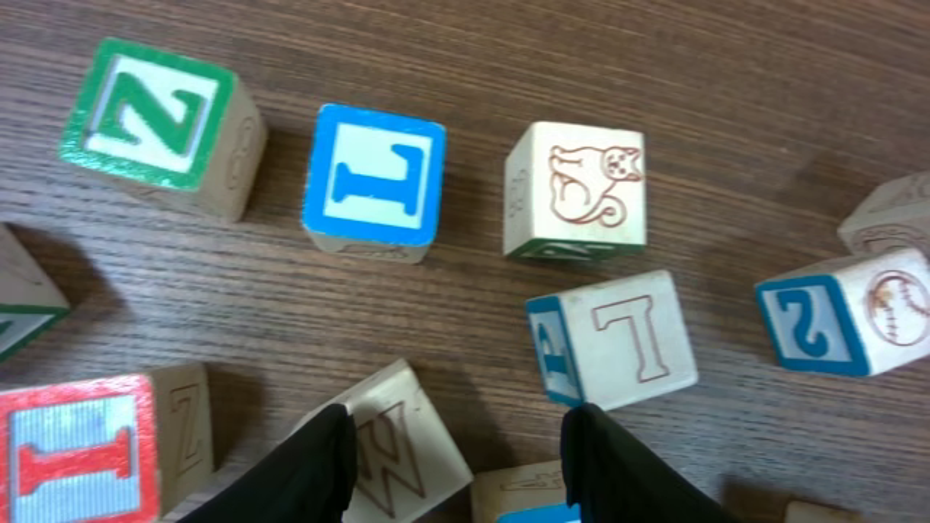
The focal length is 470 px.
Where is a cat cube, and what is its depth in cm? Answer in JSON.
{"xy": [577, 191], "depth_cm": 11.5}
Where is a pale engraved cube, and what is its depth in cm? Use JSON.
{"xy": [409, 438], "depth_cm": 10.4}
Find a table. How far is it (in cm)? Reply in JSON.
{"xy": [438, 60], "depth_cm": 14.7}
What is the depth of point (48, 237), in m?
0.123
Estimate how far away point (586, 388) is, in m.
0.109
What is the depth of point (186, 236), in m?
0.129
